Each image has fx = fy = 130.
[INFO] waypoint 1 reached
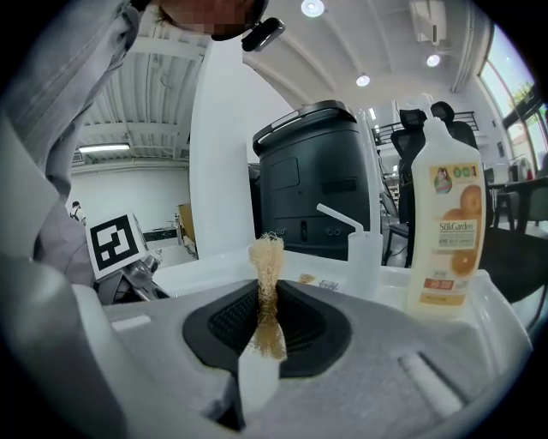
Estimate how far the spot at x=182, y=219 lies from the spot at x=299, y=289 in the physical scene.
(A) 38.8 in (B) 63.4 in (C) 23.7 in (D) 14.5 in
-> (B)
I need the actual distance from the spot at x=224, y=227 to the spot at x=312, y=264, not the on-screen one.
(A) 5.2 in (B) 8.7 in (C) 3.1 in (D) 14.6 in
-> (D)
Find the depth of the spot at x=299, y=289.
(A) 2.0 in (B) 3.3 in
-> (B)
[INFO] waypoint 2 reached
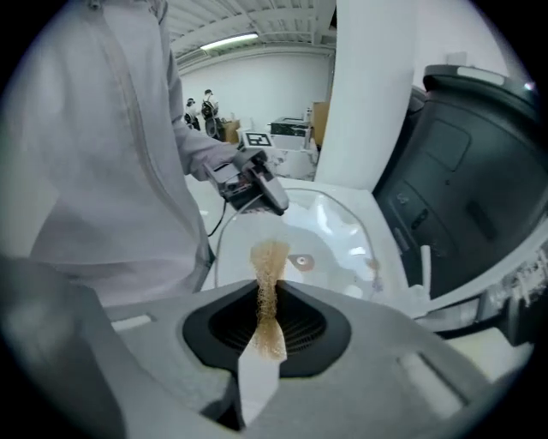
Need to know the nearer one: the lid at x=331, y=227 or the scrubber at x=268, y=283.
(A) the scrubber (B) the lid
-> (A)
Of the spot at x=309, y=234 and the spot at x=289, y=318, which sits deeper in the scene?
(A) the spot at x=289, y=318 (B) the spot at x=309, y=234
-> (B)
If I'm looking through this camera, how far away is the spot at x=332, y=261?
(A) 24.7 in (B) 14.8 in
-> (B)
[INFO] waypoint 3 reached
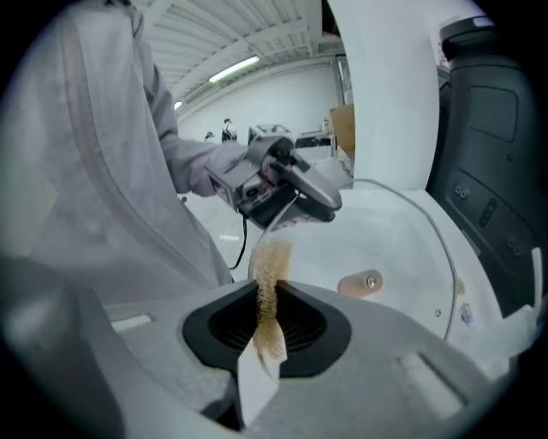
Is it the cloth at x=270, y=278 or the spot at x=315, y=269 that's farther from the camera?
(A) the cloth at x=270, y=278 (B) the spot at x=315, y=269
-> (B)
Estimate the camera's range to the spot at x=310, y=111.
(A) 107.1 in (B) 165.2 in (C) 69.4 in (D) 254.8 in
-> (A)
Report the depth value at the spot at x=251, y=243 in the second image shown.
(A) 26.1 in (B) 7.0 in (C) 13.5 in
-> (C)
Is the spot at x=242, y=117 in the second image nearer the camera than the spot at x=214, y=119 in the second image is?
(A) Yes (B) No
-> (B)
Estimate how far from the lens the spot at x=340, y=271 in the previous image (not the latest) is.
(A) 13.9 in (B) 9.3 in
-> (A)
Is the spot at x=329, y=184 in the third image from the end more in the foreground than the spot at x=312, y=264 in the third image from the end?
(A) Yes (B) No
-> (B)
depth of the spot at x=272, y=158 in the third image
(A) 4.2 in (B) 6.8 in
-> (B)
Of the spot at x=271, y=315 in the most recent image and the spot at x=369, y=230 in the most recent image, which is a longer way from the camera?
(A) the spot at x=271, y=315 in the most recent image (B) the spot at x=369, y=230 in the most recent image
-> (B)
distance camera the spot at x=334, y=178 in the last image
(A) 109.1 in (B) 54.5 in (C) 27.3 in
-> (C)
